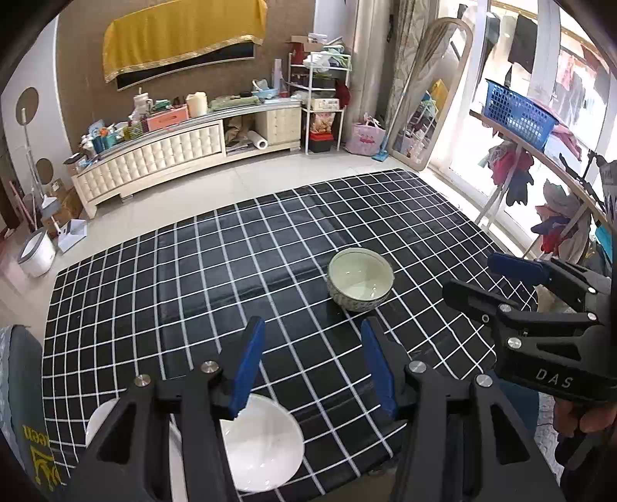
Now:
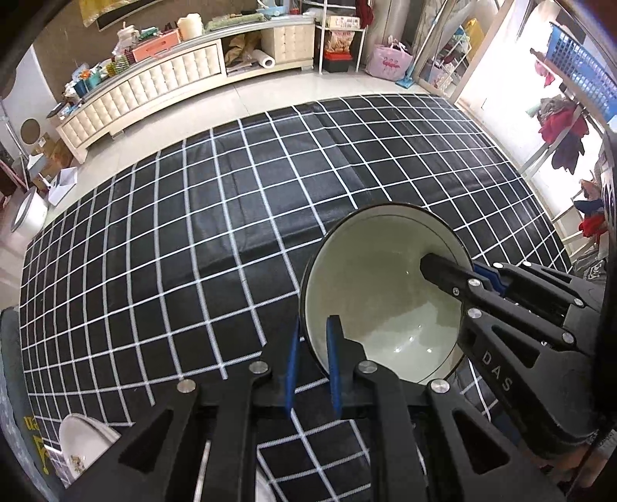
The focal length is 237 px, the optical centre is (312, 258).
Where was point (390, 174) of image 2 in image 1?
[362, 234]
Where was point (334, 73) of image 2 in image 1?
[318, 153]
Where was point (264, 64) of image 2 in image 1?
[258, 145]
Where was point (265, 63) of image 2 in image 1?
[259, 144]
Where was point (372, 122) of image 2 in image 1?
[349, 199]
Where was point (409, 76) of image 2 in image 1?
[384, 149]
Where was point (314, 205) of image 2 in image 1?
[313, 257]
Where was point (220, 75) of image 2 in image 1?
[220, 154]
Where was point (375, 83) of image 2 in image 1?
[354, 161]
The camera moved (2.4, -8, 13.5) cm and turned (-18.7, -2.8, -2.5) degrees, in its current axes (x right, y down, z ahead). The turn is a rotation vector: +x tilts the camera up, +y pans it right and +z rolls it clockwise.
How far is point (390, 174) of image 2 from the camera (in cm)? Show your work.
In image 1: (362, 234)
Lens distortion: too large to triangulate
Estimated depth ≈ 31.3 cm
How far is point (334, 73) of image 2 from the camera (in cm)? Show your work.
In image 1: (318, 153)
Lens distortion: too large to triangulate
Estimated depth ≈ 125.7 cm
